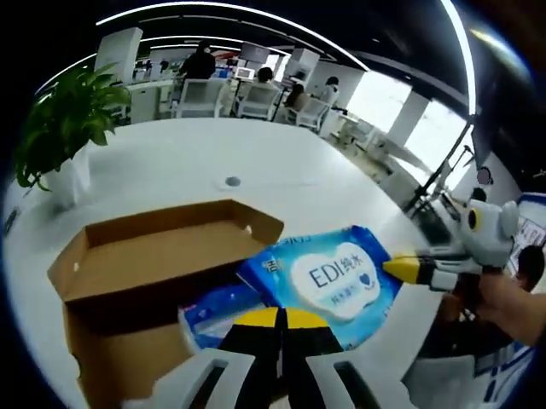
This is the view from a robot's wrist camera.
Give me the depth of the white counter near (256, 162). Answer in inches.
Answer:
approx. 21.8 inches
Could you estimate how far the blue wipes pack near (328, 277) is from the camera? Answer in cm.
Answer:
approx. 13.6 centimeters
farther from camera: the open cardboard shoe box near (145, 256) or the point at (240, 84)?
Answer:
the point at (240, 84)
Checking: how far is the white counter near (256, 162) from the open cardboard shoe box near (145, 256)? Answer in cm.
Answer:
approx. 44.2 centimeters
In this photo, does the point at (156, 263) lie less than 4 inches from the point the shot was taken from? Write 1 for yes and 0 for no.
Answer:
0
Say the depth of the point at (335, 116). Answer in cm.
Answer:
approx. 342.4 centimeters
